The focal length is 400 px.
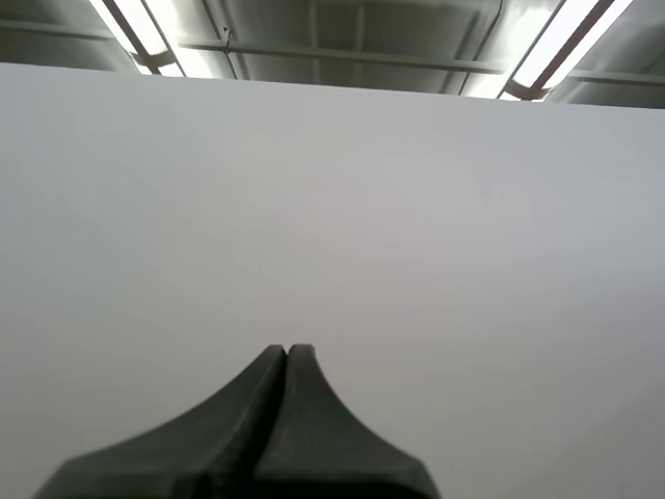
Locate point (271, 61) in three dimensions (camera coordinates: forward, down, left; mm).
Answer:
(2338, -1120, 370)

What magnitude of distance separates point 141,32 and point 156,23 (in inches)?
3.55

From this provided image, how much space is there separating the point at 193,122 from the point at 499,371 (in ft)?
1.187

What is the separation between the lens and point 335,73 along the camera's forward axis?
2365 mm

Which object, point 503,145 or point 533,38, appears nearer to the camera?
point 503,145

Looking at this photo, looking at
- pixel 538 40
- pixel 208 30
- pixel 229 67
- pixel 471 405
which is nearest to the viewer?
pixel 471 405

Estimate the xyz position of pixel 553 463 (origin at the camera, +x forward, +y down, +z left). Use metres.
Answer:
(0.342, 0.180, -0.187)

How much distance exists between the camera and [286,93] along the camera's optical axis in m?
0.381

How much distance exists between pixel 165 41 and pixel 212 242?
207.4 cm

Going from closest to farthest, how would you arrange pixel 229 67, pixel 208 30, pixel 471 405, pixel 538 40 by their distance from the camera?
pixel 471 405, pixel 538 40, pixel 208 30, pixel 229 67

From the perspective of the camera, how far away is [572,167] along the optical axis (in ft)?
1.232

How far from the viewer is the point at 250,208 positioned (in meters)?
0.372

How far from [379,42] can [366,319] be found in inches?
80.84

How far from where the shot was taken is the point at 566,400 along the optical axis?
0.349 meters

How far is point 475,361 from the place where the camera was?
1.168 ft

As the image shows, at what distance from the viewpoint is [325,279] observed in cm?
36.6

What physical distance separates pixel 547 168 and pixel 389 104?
6.29 inches

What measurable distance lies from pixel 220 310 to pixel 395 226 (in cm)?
17.7

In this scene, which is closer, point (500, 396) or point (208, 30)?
point (500, 396)

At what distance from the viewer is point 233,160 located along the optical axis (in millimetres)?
376

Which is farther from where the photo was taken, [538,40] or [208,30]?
[208,30]

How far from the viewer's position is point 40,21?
2209 mm

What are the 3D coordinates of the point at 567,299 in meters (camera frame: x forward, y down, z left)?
(0.362, 0.042, -0.211)
